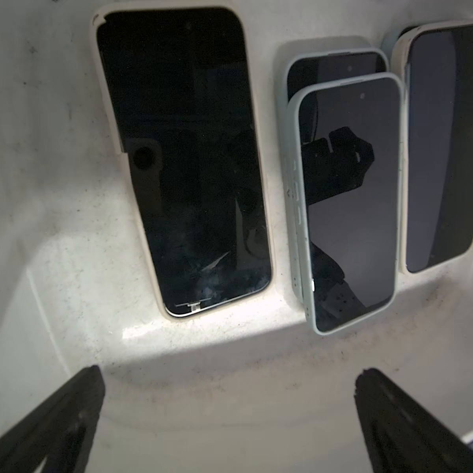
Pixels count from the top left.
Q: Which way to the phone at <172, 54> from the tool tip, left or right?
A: Left
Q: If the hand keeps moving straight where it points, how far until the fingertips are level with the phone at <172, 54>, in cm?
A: 8.9 cm
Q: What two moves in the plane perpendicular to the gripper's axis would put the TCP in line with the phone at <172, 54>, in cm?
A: Left 3.0 cm, up 10.2 cm
